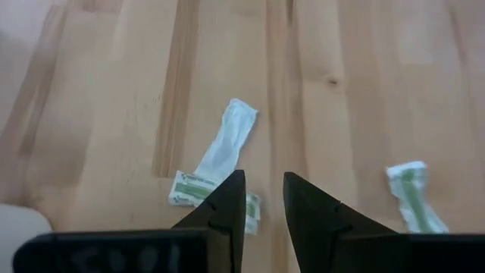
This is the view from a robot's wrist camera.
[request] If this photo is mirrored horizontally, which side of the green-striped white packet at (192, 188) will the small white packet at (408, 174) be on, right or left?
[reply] left
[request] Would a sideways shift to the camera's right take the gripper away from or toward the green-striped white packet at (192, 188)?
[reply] away from
